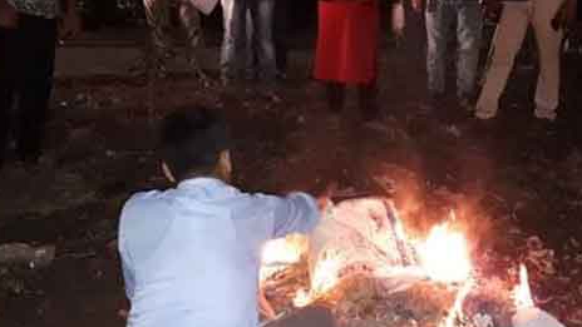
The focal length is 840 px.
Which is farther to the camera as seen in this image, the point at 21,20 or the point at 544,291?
the point at 21,20

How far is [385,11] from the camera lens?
478 inches

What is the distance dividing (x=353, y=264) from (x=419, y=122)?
8.86ft

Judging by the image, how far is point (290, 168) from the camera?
5468mm

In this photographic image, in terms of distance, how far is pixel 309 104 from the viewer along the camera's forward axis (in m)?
6.85

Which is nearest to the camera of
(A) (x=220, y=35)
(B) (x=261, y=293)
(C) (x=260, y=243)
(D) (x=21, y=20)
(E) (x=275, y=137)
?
(C) (x=260, y=243)

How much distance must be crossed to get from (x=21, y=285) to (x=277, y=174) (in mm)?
1796

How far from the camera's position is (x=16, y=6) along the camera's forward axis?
5.02 metres

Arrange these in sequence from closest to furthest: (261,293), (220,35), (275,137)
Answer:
(261,293) < (275,137) < (220,35)

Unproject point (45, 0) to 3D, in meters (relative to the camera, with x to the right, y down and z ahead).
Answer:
(-1.46, -0.98, 5.09)

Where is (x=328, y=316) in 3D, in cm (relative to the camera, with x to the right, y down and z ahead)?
(16, 63, 350)

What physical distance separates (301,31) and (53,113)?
4.77 meters

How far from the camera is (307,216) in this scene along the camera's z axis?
2800 mm

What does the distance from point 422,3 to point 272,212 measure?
13.7 feet

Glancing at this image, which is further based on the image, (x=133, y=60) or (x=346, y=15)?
(x=133, y=60)

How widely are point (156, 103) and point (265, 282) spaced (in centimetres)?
317

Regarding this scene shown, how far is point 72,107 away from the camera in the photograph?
6.81 meters

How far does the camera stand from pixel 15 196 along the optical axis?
5.08 meters

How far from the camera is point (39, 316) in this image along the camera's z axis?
12.8 feet

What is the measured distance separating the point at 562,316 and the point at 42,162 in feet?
11.1

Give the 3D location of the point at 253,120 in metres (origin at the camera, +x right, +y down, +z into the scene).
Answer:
(-0.28, -0.33, 6.40)

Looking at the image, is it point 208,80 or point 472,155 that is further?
point 208,80

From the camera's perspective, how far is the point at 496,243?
447cm
